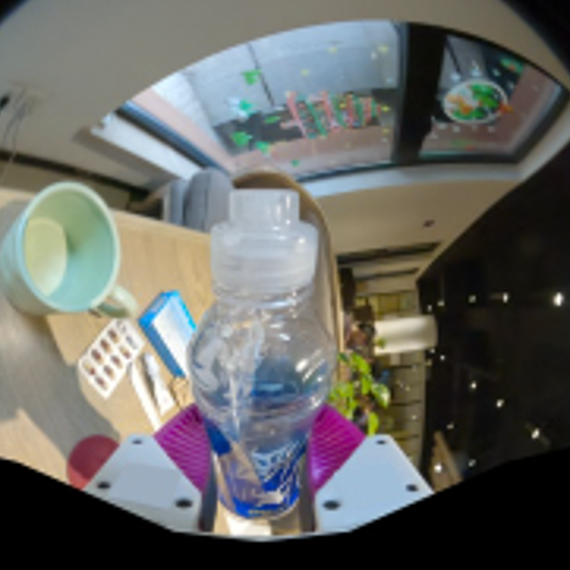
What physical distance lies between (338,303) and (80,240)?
140.7 centimetres

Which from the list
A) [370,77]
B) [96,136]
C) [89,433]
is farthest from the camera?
[370,77]

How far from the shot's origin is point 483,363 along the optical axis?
3.351m

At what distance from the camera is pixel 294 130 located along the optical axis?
1131 mm

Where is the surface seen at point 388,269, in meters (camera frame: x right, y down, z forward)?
(1.952, -0.300, 4.902)

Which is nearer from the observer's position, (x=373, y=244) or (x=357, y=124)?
(x=357, y=124)

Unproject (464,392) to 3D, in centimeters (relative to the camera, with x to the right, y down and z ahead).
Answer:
(332.0, 189.7, 390.2)

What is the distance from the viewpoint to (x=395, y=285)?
6.037 meters

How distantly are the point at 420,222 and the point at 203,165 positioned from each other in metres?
2.069

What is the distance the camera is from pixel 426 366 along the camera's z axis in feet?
18.104

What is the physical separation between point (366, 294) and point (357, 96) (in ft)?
19.050

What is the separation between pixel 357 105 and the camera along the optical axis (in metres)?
0.942

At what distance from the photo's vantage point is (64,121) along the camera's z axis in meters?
0.470

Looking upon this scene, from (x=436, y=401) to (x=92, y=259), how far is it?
21.478 ft

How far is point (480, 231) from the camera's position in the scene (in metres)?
2.631

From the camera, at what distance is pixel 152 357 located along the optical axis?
0.318 m

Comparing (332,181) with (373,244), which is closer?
(332,181)

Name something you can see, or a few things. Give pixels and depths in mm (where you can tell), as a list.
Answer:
- blue-and-white packet (168,332): 330 mm
- plant (370,392)
- pale green cup (67,247): 209 mm
- small blister pack (111,357): 256 mm
